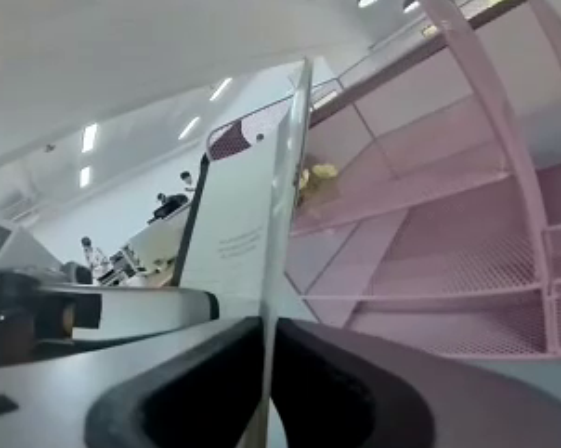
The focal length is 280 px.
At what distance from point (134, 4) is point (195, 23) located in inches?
30.60

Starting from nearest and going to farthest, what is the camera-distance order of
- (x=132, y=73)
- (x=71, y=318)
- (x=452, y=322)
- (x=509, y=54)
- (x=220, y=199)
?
1. (x=71, y=318)
2. (x=220, y=199)
3. (x=452, y=322)
4. (x=509, y=54)
5. (x=132, y=73)

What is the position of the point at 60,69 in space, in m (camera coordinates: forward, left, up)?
(1.955, 2.084, 1.384)

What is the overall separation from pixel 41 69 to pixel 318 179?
290.0 centimetres

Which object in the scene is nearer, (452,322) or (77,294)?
(77,294)

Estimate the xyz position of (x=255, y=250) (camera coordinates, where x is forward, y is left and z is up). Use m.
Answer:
(0.155, 0.014, -0.014)

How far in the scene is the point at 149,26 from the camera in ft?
8.06

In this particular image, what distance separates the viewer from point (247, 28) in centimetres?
327.6

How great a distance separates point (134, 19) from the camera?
7.646ft

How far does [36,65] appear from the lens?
5.915 feet

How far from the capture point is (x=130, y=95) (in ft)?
8.03

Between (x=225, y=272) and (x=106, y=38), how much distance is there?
3283 mm

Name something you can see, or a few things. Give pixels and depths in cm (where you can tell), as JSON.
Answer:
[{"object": "notebook", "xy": [244, 218], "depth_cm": 16.5}, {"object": "organizer", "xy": [513, 237]}]

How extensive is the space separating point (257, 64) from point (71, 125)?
250.2 centimetres

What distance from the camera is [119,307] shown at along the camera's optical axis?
141mm

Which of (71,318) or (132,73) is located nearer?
(71,318)

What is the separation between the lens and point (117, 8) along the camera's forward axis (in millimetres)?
2191

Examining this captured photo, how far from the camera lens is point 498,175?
0.398 ft
